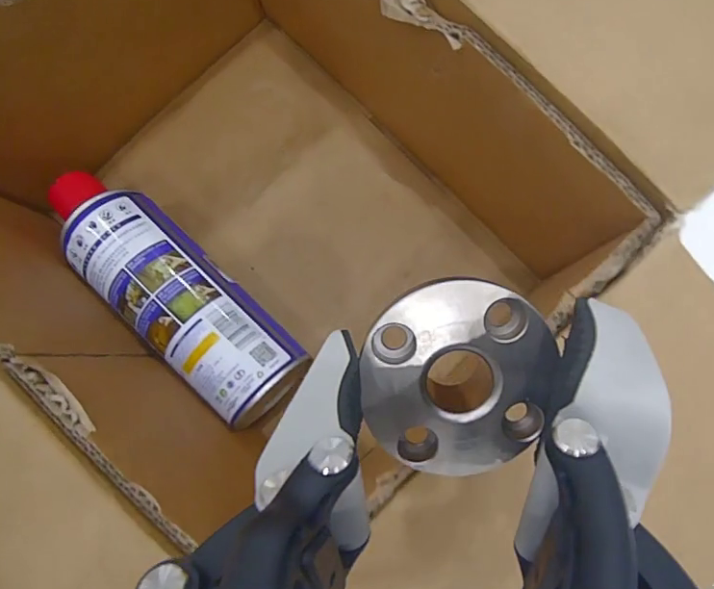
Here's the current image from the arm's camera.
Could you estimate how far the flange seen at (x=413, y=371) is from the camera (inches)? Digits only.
4.4
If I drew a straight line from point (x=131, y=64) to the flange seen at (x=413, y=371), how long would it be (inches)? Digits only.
12.4
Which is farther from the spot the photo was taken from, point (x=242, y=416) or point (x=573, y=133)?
point (x=242, y=416)
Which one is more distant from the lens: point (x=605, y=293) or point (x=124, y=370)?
point (x=124, y=370)
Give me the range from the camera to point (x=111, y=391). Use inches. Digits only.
9.1
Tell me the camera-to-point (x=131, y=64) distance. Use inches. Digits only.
12.9
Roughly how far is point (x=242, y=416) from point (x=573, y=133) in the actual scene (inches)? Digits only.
8.9
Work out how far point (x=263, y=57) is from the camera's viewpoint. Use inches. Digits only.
14.5
